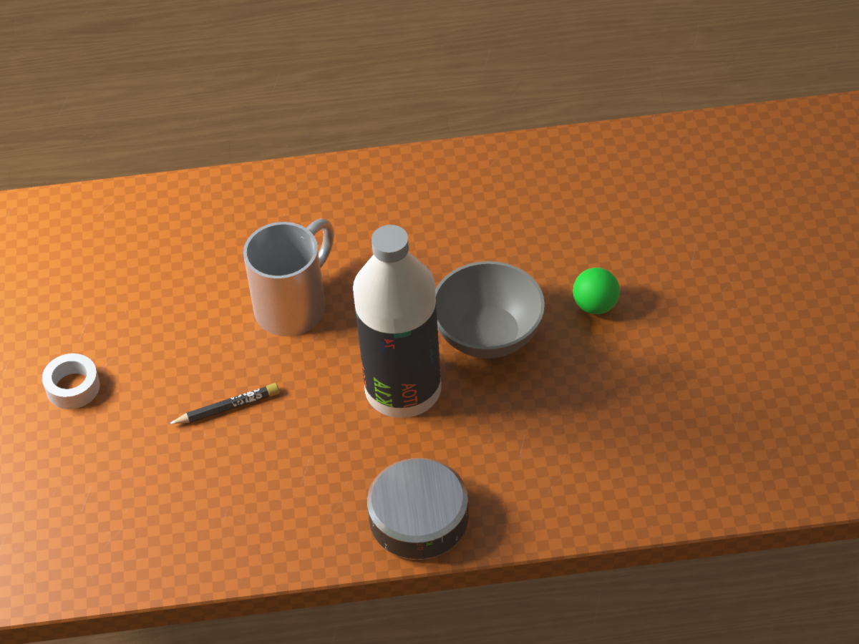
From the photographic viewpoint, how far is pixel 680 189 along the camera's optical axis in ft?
6.240

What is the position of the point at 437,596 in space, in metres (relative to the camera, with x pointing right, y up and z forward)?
(0.009, -0.335, 2.399)

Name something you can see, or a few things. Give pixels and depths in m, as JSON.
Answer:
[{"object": "ball", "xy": [596, 290], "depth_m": 1.778}, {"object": "pencil", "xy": [228, 404], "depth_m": 1.753}]

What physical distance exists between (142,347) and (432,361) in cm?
28.6

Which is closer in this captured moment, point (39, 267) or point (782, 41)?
point (39, 267)

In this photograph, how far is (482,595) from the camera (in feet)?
7.862

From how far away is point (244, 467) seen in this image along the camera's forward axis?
172.0 cm

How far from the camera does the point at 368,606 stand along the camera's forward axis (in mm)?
2394

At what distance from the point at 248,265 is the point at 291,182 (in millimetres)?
196

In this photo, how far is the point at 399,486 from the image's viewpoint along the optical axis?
165.8 centimetres

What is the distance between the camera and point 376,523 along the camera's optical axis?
1.640 metres

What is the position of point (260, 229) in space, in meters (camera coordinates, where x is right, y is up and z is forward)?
(-0.153, 0.084, 1.782)

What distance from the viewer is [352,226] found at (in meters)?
1.890

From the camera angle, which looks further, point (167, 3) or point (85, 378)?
point (167, 3)

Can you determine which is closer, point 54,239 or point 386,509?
point 386,509

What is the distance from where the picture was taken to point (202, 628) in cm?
238.5

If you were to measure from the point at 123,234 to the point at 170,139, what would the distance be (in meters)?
1.027

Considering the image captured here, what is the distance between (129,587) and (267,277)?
300 mm
